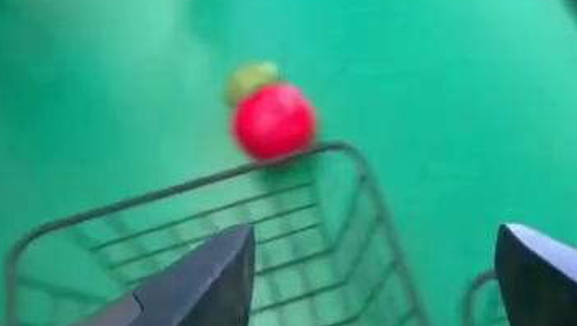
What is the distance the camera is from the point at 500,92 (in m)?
0.467

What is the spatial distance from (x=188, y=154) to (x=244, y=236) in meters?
0.393

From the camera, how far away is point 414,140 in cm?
45.8

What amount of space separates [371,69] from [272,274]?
0.697ft

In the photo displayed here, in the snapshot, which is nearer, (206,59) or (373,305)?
(373,305)

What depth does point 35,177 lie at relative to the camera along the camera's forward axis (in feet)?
1.629

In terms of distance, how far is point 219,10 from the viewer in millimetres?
560

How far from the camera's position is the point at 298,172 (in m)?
0.459

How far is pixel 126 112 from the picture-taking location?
0.515 m

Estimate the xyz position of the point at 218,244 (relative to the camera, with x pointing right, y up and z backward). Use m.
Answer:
(-0.012, -0.015, -0.097)

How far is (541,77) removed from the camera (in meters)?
0.468

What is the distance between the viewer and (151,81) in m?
0.529

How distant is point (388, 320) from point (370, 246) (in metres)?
0.059

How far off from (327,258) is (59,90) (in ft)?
1.032

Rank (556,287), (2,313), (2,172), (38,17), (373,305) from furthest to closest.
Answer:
(38,17)
(2,172)
(2,313)
(373,305)
(556,287)

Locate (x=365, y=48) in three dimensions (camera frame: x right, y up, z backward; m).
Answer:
(0.075, 0.111, -0.511)

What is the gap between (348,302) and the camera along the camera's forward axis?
1.314ft

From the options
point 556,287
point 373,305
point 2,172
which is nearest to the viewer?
point 556,287

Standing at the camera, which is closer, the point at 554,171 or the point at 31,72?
the point at 554,171

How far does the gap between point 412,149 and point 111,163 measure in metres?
0.267

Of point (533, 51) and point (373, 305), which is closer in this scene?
point (373, 305)

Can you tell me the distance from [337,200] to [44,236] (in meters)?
0.248

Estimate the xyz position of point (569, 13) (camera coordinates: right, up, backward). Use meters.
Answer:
(0.276, 0.146, -0.497)
